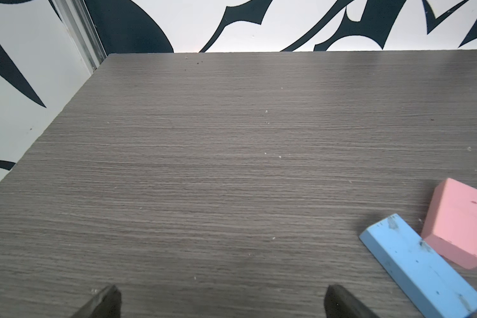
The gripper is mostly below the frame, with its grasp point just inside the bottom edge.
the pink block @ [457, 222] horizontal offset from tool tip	Right: 17.0 centimetres.
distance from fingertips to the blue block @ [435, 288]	13.6 centimetres.
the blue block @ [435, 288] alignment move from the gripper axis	Right: 13.1 centimetres, down: 2.6 centimetres.
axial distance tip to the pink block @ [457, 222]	6.0 centimetres.
